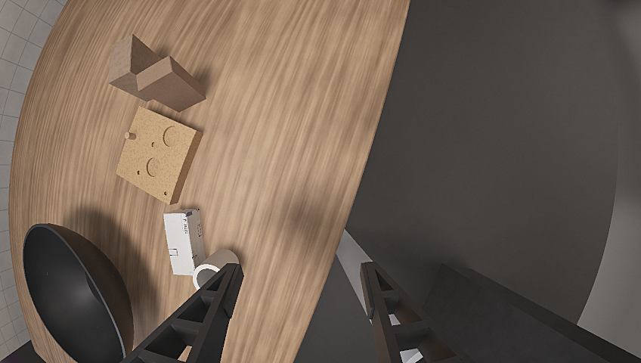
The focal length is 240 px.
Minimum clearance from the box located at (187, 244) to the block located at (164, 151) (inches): 0.3
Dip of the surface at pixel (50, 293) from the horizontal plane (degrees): 63
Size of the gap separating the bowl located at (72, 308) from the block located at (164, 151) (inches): 3.5
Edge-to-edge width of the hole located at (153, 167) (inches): 0.8
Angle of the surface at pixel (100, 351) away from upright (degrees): 28
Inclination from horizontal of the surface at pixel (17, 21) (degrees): 90
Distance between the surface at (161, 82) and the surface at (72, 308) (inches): 14.5
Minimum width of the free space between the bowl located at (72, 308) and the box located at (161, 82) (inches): 6.7
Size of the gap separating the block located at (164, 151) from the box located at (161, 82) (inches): 0.4
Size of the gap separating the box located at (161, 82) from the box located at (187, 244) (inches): 4.5
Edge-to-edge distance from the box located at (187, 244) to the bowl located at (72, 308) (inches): 2.8
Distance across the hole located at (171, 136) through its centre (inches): 0.9
